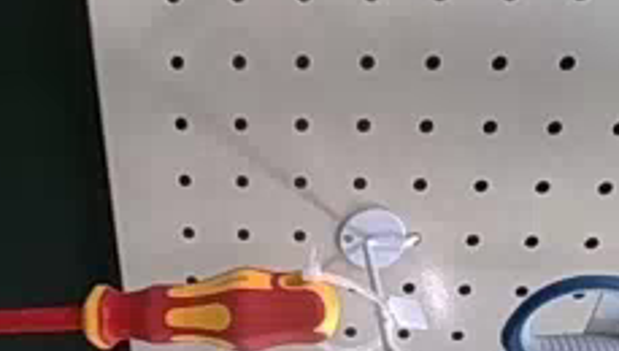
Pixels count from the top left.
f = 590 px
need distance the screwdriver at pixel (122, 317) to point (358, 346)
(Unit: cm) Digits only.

15.0

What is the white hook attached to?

The white hook is on the pegboard.

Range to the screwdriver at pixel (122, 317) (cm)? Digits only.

21.9

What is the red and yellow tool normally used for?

turning screws

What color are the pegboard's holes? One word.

Black

